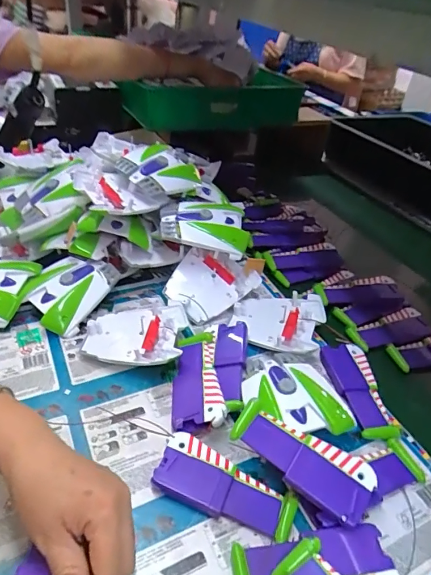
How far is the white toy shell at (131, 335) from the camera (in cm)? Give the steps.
Opposite edges: (86, 333), (187, 323)
Actual size ≈ 11.7 cm
Apparent size = √((187 − 86)² + (333 − 323)²) = 101 px
Focal length ≈ 420 px
Distance from the camera = focal length × actual size / apparent size = 420 × 11.7 / 101 = 48.7 cm
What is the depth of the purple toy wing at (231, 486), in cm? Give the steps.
Opposite edges: (162, 456), (293, 522)
Actual size ≈ 12.3 cm
Apparent size = √((293 − 162)² + (522 − 456)²) = 147 px
Distance from the camera = focal length × actual size / apparent size = 420 × 12.3 / 147 = 35.1 cm
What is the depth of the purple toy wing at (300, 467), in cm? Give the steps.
Opposite edges: (239, 416), (371, 504)
Actual size ≈ 13.4 cm
Apparent size = √((371 − 239)² + (504 − 416)²) = 159 px
Distance from the camera = focal length × actual size / apparent size = 420 × 13.4 / 159 = 35.4 cm
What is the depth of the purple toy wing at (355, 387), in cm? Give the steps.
Opposite edges: (322, 346), (399, 430)
Actual size ≈ 12.4 cm
Apparent size = √((399 − 322)² + (430 − 346)²) = 114 px
Distance from the camera = focal length × actual size / apparent size = 420 × 12.4 / 114 = 45.7 cm
